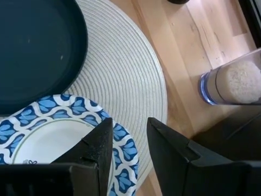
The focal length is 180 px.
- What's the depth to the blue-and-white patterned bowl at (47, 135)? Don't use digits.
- two hundred twenty-eight millimetres
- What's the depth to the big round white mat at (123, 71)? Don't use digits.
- two hundred seventy-seven millimetres
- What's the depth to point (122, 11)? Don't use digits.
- two hundred eighty-nine millimetres
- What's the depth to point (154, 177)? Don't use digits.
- two hundred seventy-four millimetres
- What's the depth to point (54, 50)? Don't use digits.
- two hundred thirty-nine millimetres
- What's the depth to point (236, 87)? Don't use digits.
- two hundred fifty-one millimetres
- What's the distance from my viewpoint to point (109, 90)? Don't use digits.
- two hundred sixty-six millimetres
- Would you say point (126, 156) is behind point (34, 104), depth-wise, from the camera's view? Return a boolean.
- true
